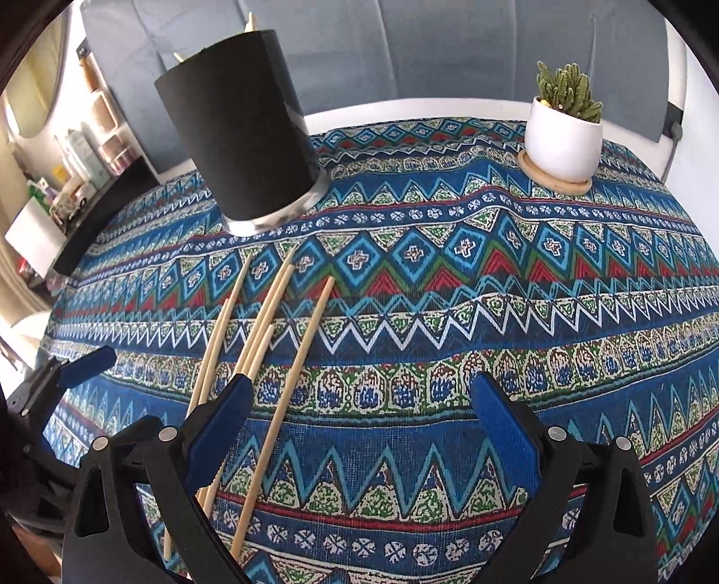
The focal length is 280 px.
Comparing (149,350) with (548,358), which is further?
(149,350)

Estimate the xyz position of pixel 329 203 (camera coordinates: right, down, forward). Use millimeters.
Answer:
(-24, -81, 224)

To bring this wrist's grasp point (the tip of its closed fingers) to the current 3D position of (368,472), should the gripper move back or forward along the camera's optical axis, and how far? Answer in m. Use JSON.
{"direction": "back", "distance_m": 0.021}

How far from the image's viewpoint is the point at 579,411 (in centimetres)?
9.8

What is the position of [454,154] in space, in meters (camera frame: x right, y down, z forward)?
(0.098, -0.147, 0.242)

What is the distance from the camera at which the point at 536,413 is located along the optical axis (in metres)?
0.105

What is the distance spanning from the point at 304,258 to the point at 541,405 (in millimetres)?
174

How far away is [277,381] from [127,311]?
0.210 meters

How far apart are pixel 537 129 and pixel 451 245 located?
0.489 ft

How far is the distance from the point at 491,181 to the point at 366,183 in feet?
0.357

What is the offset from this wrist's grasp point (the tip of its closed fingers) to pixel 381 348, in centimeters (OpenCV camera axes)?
(1.1, -1.1, 1.4)

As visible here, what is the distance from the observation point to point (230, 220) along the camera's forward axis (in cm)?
23.2

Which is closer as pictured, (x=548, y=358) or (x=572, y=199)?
(x=548, y=358)

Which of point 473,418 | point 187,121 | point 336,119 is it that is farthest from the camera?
point 336,119

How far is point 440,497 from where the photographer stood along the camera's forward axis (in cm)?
9.2

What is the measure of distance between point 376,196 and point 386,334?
12.6 centimetres

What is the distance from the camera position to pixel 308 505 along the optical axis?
0.337ft

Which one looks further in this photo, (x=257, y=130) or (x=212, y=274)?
(x=212, y=274)

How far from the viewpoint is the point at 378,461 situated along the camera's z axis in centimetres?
11.1

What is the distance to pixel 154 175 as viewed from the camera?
503 mm

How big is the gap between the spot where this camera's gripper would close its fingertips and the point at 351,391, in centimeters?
1.2

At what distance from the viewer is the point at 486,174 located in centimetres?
19.7

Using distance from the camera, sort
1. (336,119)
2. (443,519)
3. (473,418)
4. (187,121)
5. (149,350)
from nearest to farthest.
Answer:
(443,519)
(473,418)
(187,121)
(149,350)
(336,119)

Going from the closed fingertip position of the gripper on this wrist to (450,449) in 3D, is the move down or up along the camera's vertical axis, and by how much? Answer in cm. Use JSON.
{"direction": "down", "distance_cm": 3.0}

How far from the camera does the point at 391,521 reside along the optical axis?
9.2cm

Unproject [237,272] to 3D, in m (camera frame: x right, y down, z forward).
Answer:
(-0.095, -0.021, 0.202)

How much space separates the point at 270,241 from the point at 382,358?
5.38 inches
